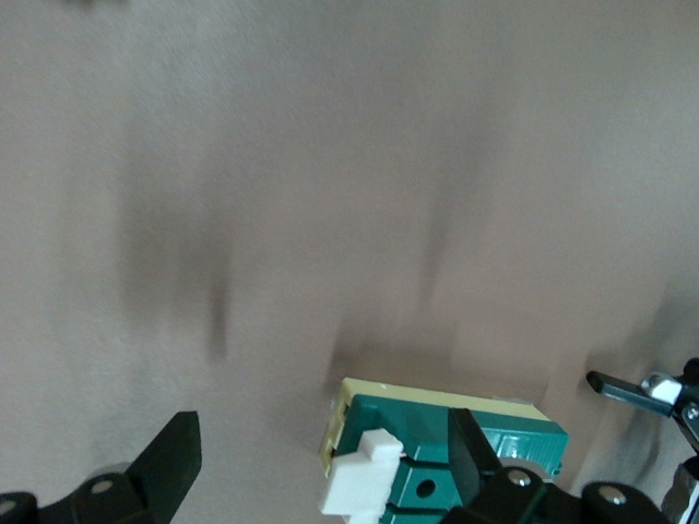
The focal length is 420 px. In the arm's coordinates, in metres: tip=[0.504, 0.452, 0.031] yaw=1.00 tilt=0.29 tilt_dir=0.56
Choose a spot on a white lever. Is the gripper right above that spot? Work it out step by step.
White lever: pixel (366, 477)
Going straight down, the gripper lands at: (309, 377)
Error right in the image ≈ 0.014 m
Error up in the image ≈ -0.022 m
Image right, in the arm's axes = (cos(yaw), sin(yaw)) = (cos(1.00), sin(1.00)) = (0.540, 0.841)
Image up, in the arm's axes = (-sin(yaw), cos(yaw)) = (-0.841, 0.540)
Move = error right · image right + error up · image up = 0.014 · (0.540, 0.841) + (-0.022) · (-0.841, 0.540) = (0.026, 0.000) m
Target = tip + move = (0.504, 0.452) + (0.026, 0.000) = (0.530, 0.452) m
Distance to move = √(0.026² + 0.000²) = 0.026 m
Lined up (within 0.02 m)? 0.026 ≥ 0.02, so no
